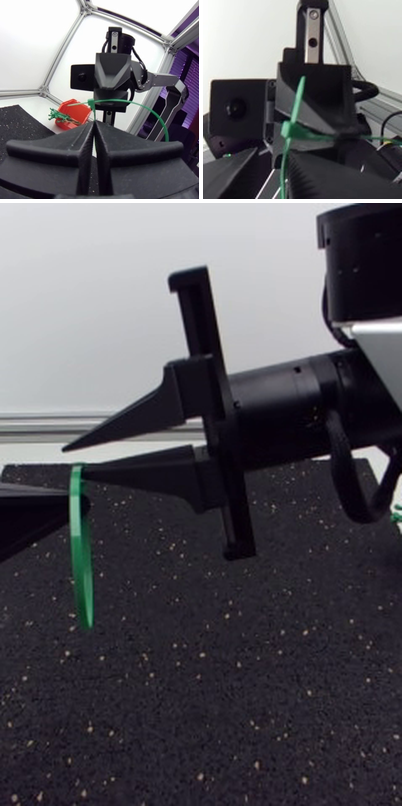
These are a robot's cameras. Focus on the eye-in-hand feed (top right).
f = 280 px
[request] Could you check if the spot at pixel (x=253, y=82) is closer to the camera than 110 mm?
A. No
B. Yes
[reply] A
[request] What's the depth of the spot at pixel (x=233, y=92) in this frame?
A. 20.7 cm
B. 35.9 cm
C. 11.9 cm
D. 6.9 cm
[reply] A
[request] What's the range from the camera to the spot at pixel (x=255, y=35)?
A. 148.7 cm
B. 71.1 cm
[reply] B
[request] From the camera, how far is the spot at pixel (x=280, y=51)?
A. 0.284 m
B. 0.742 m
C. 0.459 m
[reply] B
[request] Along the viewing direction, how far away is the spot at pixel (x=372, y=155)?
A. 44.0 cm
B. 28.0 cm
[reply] A
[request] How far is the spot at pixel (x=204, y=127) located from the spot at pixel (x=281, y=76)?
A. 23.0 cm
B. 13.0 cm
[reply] B
